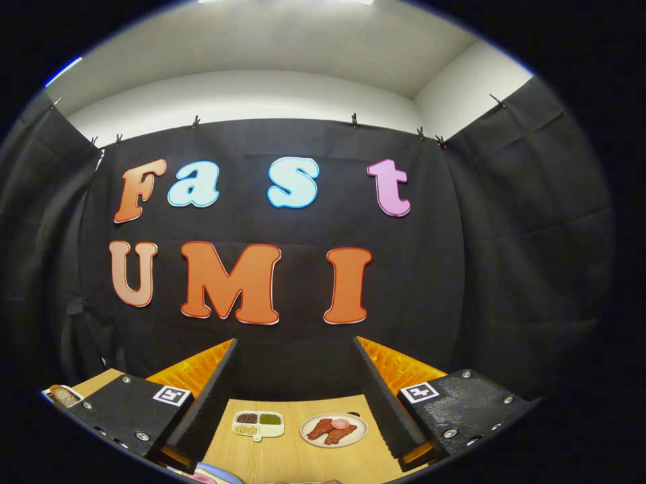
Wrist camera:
Can you tell how far point x=194, y=206 is from the camera? Use centimeters.

74.6

Please report the distance between the lens and the black cloth wall near x=432, y=282. Use centimeters.

77.4

Please estimate how far the black cloth wall near x=432, y=282 lies from point x=194, y=206. Use centimeters.

98.7

Give an estimate of the distance between point x=332, y=216 and point x=326, y=93. Use centimeters.

109.3

Could you estimate how far point x=327, y=120 is from the camera? Use centimeters.

90.8

Give the depth of point x=326, y=93 relative to the camera. Use centimeters.

114.8

